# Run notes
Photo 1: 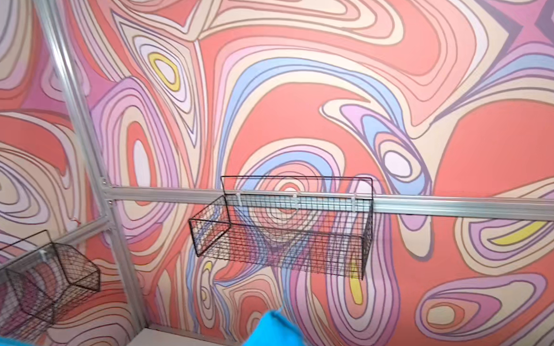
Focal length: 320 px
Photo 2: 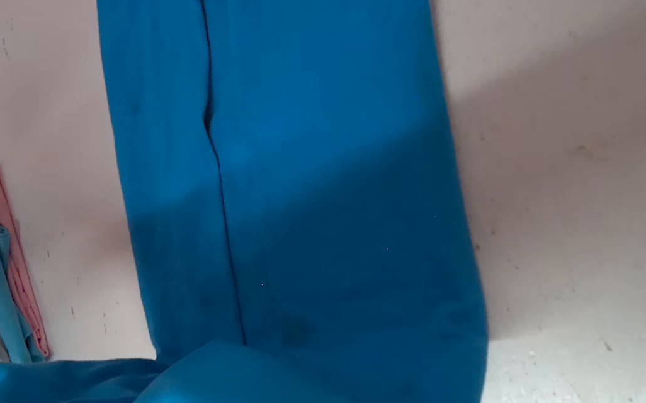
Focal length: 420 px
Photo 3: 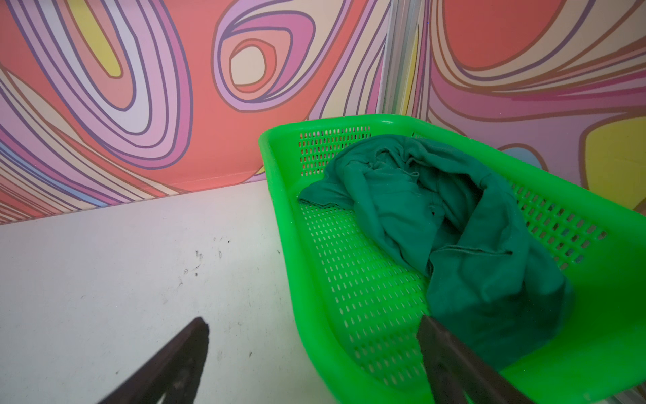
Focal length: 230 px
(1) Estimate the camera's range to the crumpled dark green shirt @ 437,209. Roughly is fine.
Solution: 25 centimetres
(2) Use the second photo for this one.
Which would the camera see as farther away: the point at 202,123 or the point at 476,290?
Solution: The point at 202,123
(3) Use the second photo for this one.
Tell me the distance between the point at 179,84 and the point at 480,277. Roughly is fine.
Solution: 21 centimetres
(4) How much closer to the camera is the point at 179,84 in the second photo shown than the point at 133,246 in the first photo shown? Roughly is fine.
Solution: 76 centimetres
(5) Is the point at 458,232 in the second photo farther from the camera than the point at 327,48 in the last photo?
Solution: No
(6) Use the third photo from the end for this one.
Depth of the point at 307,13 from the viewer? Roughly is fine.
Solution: 68 centimetres
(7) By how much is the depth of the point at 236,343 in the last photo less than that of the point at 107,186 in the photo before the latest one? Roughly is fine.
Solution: 14 centimetres
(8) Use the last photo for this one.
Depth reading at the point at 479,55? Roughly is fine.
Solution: 28 centimetres
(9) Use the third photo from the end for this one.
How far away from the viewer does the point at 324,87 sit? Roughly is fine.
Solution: 70 centimetres
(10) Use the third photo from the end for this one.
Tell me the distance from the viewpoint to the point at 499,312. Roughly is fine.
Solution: 65 centimetres
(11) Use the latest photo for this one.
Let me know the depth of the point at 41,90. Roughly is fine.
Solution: 32 centimetres
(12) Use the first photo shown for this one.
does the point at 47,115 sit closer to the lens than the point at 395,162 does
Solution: No
